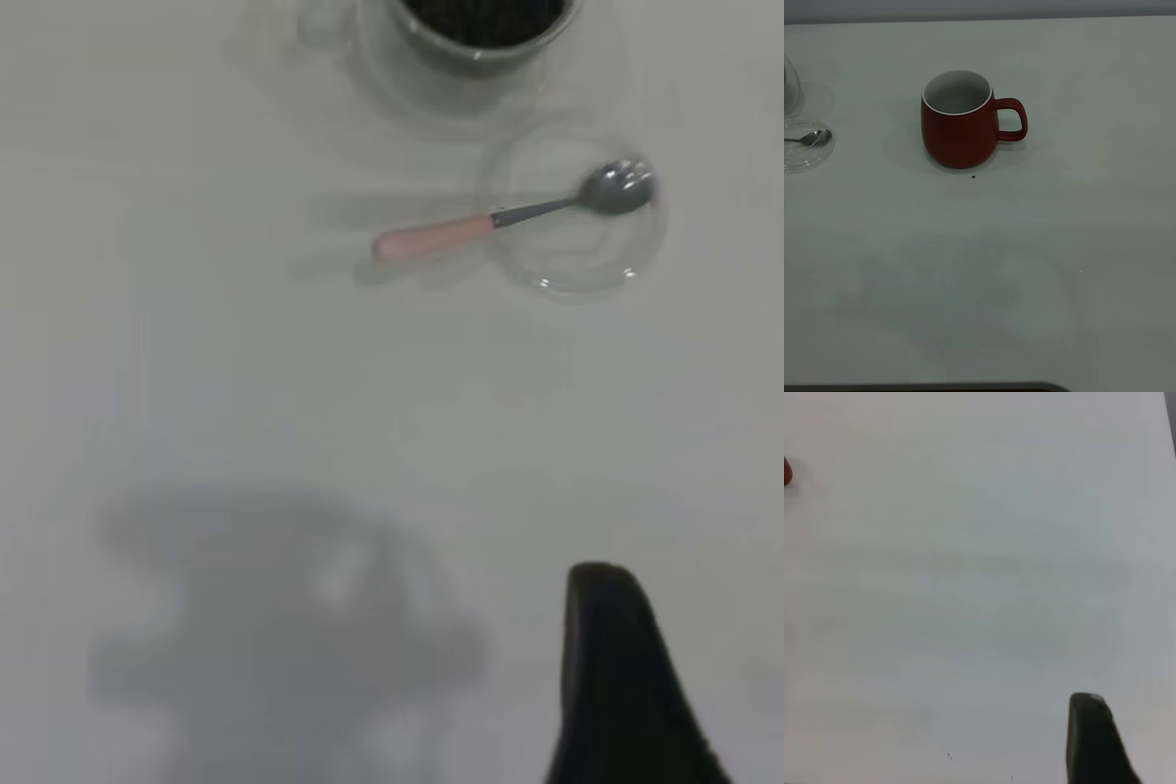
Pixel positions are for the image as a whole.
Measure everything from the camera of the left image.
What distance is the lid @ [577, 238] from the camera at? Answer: 47.9 cm
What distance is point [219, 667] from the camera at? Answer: 43.5 cm
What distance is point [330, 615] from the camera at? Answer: 44.2 cm
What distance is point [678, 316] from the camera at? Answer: 47.7 cm
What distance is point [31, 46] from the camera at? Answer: 47.4 cm
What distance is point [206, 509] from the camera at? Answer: 44.5 cm
